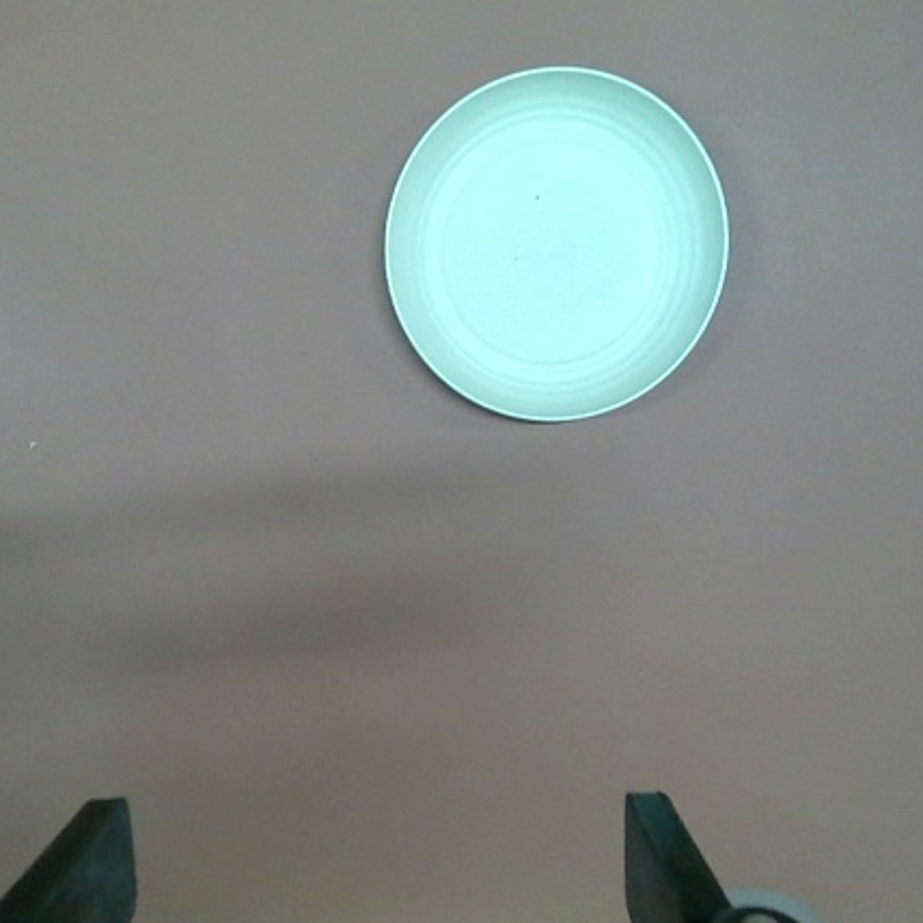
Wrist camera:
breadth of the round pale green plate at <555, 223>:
224 mm
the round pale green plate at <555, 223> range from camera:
559 mm
